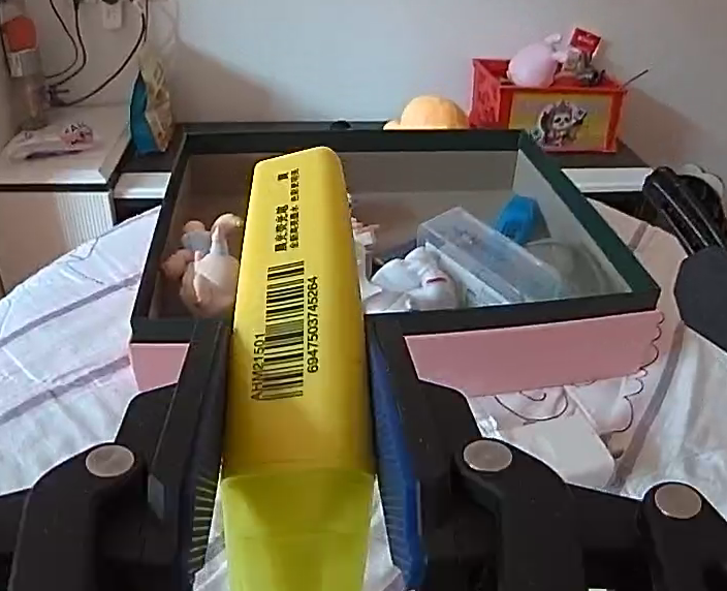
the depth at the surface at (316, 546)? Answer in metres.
0.10 m
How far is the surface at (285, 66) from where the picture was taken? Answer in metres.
1.40 m
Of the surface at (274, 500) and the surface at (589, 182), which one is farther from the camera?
the surface at (589, 182)
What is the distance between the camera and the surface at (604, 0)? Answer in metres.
1.39 m
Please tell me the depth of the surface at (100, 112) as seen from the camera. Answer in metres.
1.31 m
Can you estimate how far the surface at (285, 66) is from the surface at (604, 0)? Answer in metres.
0.82 m
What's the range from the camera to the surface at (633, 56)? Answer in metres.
1.48 m
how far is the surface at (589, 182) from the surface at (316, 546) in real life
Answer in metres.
1.29 m
